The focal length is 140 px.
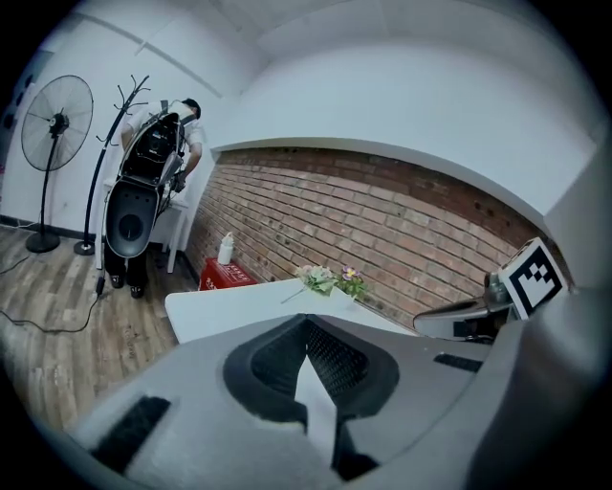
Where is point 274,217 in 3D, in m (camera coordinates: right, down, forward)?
(-0.191, -0.164, 0.891)

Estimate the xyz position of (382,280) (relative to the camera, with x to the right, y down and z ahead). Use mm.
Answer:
(333, 160, 564)

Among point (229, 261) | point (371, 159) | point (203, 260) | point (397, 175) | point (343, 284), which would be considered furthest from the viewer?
point (203, 260)

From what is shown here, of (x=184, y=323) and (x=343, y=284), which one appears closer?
(x=184, y=323)

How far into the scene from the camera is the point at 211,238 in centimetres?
124.5

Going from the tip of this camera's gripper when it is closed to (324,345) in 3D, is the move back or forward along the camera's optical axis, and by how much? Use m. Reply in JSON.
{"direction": "back", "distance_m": 0.030}

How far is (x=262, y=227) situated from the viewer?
3.051ft

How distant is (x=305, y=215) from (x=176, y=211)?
143.8cm

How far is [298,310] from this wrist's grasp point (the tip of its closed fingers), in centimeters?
29.2

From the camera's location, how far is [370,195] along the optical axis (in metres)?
0.636

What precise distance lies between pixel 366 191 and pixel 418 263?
401 mm

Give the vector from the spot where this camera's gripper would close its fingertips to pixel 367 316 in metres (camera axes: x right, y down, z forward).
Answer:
(0.236, 0.231, 0.393)

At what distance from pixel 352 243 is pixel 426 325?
523 mm

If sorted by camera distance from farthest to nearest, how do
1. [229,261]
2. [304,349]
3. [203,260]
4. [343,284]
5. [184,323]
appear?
[203,260]
[229,261]
[343,284]
[184,323]
[304,349]

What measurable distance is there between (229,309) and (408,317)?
65.3cm

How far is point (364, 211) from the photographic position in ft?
2.105

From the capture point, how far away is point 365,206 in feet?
2.107

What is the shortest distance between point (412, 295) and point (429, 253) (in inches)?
7.44

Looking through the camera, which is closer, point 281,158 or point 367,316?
point 367,316

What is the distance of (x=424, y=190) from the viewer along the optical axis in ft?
1.708

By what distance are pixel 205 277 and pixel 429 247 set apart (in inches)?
51.37

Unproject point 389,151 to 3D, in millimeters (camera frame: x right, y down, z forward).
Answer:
(377, -412, 527)

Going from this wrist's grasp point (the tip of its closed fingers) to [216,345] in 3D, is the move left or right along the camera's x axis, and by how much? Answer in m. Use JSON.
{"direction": "left", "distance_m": 0.053}

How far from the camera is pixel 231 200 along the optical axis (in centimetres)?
116.3

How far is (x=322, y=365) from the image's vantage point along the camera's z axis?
0.080 metres

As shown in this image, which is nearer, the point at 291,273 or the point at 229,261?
the point at 291,273

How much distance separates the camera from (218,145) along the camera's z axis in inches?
49.18
